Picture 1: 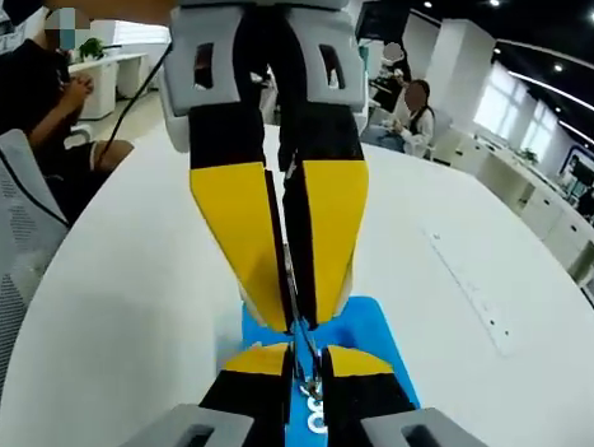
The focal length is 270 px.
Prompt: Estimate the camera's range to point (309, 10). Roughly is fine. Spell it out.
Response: Nine centimetres

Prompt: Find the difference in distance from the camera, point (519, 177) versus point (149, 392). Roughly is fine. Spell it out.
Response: Two hundred eleven centimetres

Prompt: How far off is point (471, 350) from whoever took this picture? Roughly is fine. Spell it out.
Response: Twenty-six centimetres

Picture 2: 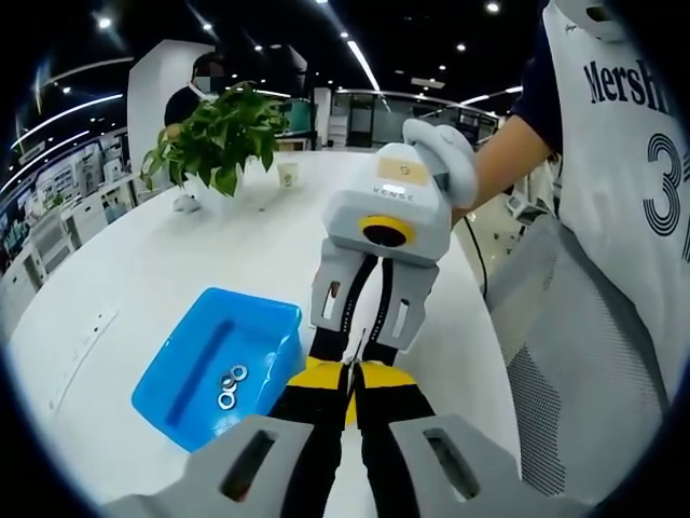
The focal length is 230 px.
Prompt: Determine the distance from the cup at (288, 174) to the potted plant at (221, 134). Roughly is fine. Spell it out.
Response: Thirty-three centimetres

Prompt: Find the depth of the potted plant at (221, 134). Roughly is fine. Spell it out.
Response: Thirty-six centimetres

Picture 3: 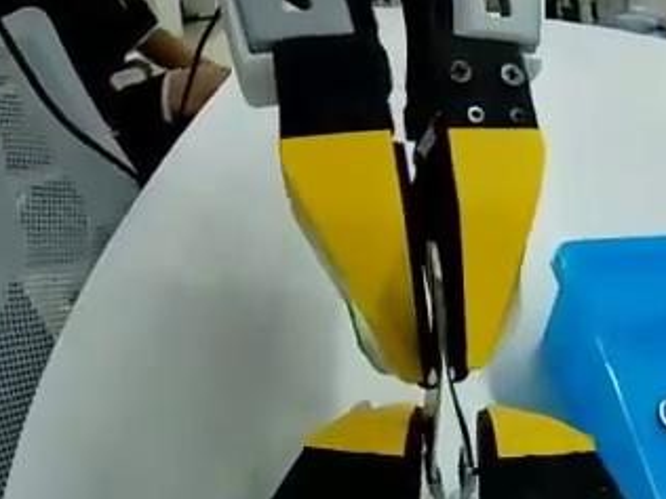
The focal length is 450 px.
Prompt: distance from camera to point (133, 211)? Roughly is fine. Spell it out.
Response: Twenty-eight centimetres

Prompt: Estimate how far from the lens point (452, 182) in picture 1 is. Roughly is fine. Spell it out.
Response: Seventy-nine centimetres

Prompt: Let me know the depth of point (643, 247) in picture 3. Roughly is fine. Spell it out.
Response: Fifteen centimetres

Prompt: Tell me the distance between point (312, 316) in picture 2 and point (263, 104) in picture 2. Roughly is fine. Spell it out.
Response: Fifty-five centimetres

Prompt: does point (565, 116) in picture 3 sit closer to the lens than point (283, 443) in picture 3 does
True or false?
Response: False

